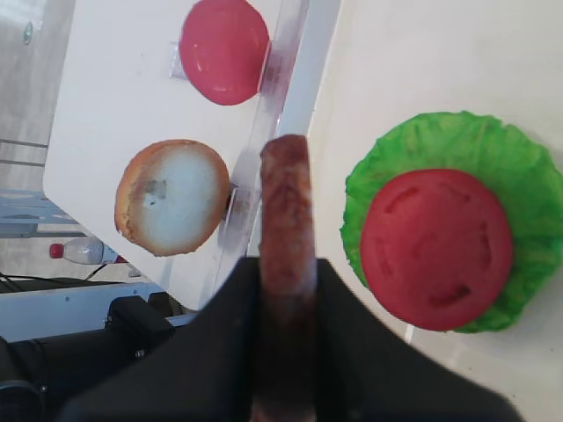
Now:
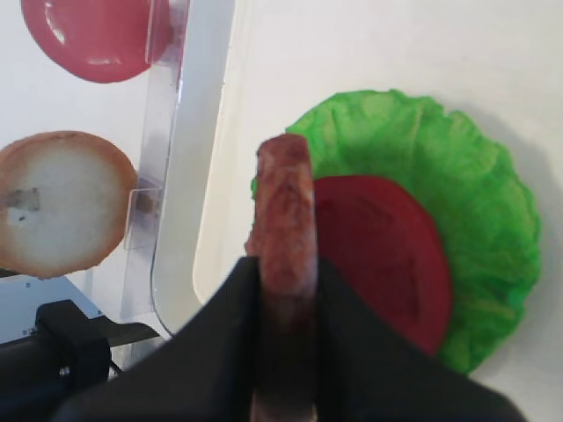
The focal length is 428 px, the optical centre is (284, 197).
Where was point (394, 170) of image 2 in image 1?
[464, 166]
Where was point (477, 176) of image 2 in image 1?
[526, 167]
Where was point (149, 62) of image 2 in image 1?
[257, 92]
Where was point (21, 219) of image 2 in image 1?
[152, 203]
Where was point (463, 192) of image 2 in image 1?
[516, 179]
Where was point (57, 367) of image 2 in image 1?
[133, 350]
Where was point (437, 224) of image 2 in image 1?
[497, 201]
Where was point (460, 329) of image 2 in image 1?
[515, 272]
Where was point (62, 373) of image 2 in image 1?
[137, 355]
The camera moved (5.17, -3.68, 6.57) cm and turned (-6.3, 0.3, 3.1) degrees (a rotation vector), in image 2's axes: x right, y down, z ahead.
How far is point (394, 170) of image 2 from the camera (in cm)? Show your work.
Match in image 1: (464, 166)
Lens distortion: small
Without the rotation = (464, 166) rotated by (6.3, -0.3, -3.1) degrees = (461, 108)
Disparity in x = 461 - 394 = 67 px
Pixels from centre = 461 - 284 = 177 px
Depth = (focal length * move right - pixels from centre * move ahead) / disparity = (428 * 5.17 - 177 * 6.57) / 67 = (2212.76 - 1162.89) / 67 = 1049.87 / 67 = 15.7 cm
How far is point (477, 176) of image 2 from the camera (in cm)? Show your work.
Match in image 1: (526, 167)
Lens distortion: small
Without the rotation = (526, 167) rotated by (6.3, -0.3, -3.1) degrees = (524, 106)
Disparity in y = 106 - 176 = -70 px
Pixels from centre = 106 - 197 = -91 px
Depth = (focal length * move down - pixels from centre * move ahead) / disparity = (428 * (-3.68) - (-91) * 6.57) / (-70) = (-1575.04 - (-597.87)) / (-70) = -977.17 / (-70) = 14.0 cm
